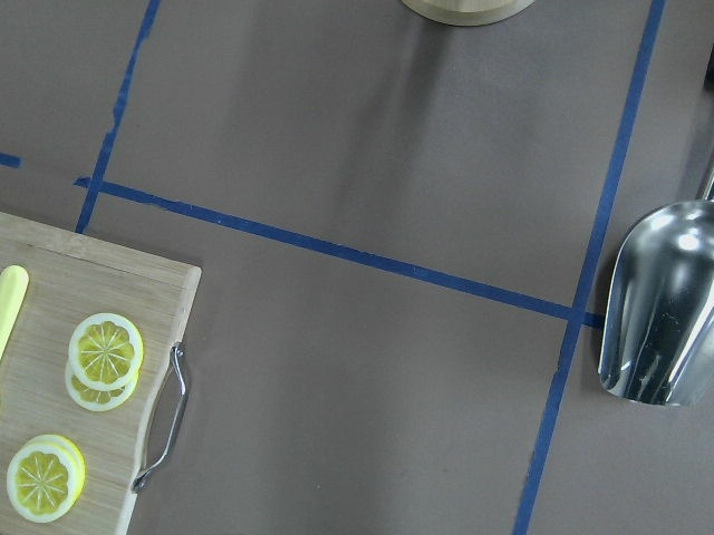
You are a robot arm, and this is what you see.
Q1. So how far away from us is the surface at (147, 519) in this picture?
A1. I'd estimate 40.3 centimetres.

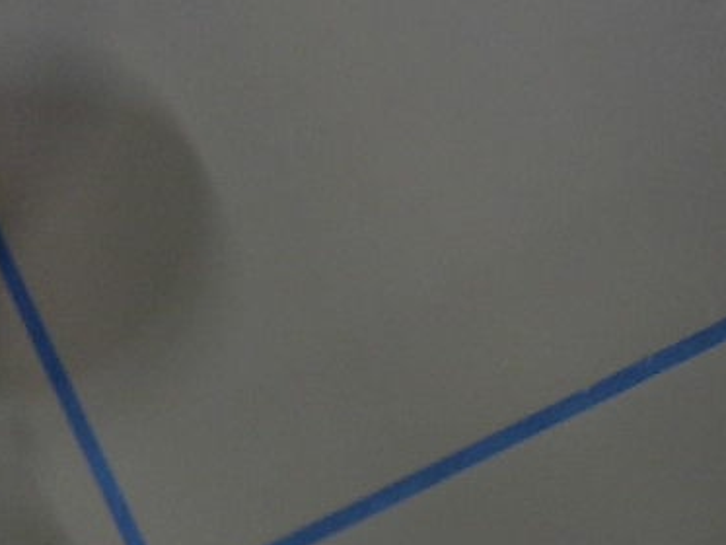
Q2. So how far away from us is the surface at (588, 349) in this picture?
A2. I'd estimate 42.8 centimetres.

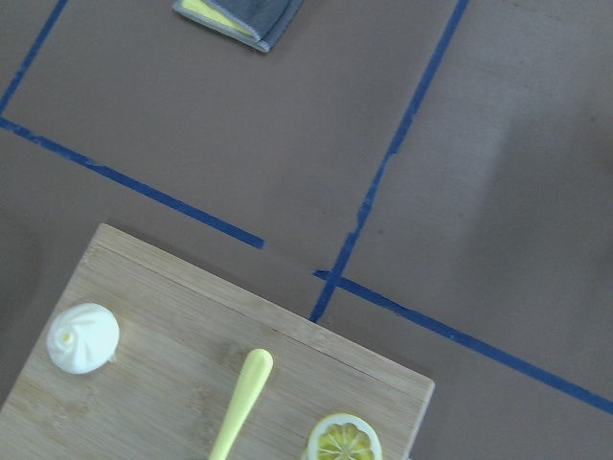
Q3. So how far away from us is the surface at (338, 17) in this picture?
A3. I'd estimate 45.6 centimetres.

